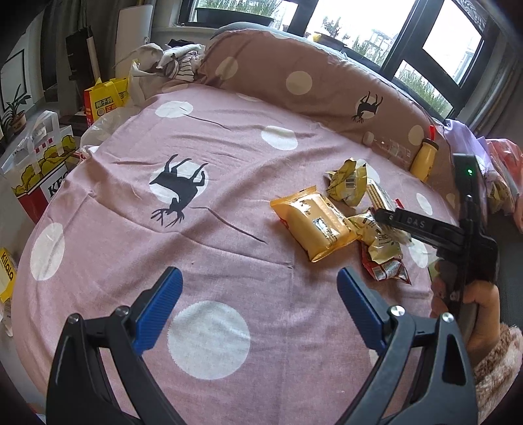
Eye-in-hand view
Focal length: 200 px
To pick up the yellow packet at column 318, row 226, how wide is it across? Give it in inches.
3.1

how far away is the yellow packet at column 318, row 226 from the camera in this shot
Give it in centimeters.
20.6

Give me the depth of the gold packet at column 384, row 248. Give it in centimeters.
21.2

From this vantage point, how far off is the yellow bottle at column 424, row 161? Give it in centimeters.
44.9

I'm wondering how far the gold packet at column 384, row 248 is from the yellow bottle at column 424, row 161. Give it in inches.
18.3

